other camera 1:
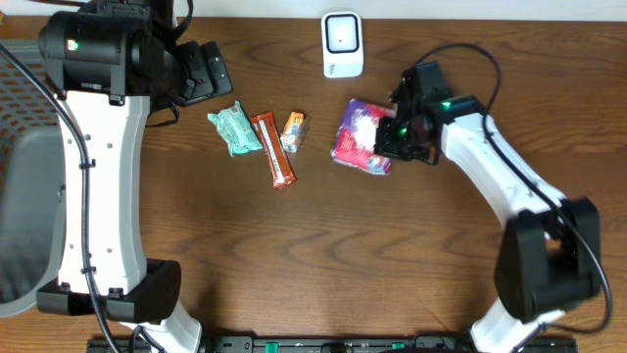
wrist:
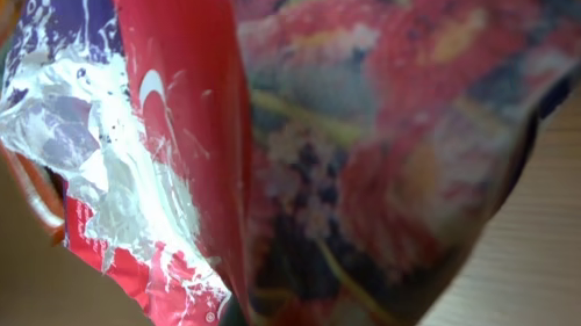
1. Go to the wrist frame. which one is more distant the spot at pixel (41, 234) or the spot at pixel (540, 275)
the spot at pixel (41, 234)
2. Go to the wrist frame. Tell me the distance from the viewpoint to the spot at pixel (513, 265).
around 16.8 centimeters
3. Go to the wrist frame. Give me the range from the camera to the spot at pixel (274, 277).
around 7.2 centimeters
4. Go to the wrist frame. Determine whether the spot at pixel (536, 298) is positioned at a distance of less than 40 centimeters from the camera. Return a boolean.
true
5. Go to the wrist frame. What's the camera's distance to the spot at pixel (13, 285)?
around 30.6 centimeters
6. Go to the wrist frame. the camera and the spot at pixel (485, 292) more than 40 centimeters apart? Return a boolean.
false
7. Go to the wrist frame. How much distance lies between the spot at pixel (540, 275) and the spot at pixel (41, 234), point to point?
around 31.2 centimeters
